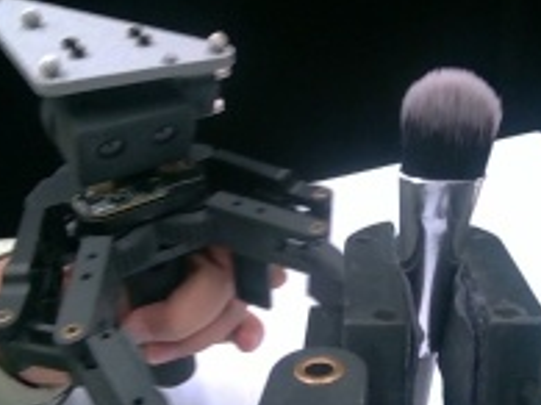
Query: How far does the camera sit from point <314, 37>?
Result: 115.9 cm.
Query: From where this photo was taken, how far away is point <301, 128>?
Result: 123.5 cm.
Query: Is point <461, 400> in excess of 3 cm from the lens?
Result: Yes.
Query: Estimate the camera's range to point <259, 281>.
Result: 27.1 cm.
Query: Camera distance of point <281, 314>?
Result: 42.3 cm.
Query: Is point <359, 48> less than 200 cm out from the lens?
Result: Yes.
